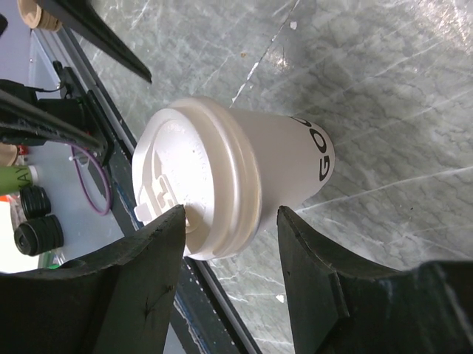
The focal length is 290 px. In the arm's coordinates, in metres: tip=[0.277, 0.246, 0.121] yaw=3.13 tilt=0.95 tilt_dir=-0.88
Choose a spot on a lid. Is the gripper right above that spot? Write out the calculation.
Lid: pixel (189, 162)
Where the gripper would land: (231, 211)
Error right in the image ≈ -0.007 m
Error up in the image ≈ 0.027 m
Image right, in the arm's axes = (cos(yaw), sin(yaw)) = (cos(3.13), sin(3.13)) = (-1.000, 0.012)
Image up, in the arm's axes = (-sin(yaw), cos(yaw)) = (-0.012, -1.000)
Move = error right × image right + error up × image up = -0.007 × (-1.000, 0.012) + 0.027 × (-0.012, -1.000) = (0.007, -0.027) m
Goal = tip + move = (0.277, 0.246) + (0.007, -0.027) = (0.284, 0.219) m
Distance to move = √(0.007² + (-0.027)²) = 0.028 m
Lined up (within 0.02 m)? 0.028 ≥ 0.02, so no
